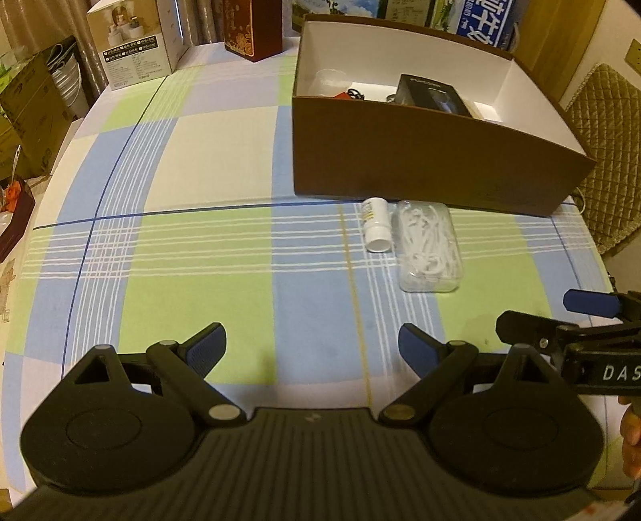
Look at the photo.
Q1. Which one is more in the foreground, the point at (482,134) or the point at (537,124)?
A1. point at (482,134)

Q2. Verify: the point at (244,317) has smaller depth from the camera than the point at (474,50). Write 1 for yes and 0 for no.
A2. 1

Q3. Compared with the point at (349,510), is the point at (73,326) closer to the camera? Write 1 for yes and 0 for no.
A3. 0

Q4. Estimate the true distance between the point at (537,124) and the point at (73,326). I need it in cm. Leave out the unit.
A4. 62.8

